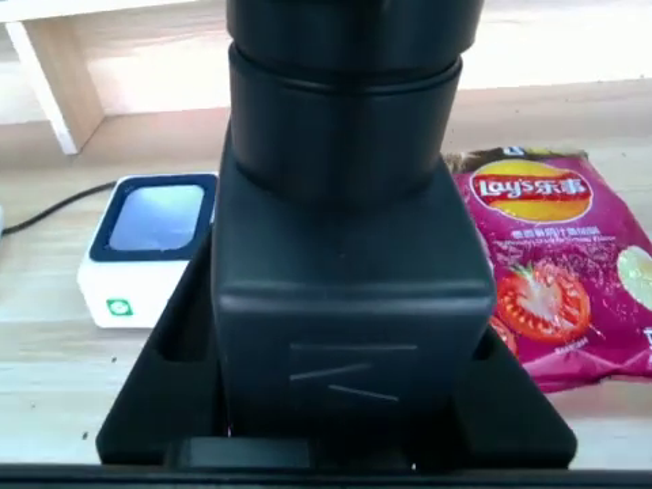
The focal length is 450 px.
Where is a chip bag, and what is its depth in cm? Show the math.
Pixel: (564, 258)
Edges: (468, 153), (650, 378)
Apparent size = √((650 - 468)² + (378 - 153)²) = 289 px
Physical size ≈ 18.3 cm
Distance = focal length × physical size / apparent size = 450 × 18.3 / 289 = 28.5 cm
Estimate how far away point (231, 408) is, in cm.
7.3
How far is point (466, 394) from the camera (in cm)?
7.4
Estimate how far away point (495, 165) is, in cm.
32.4
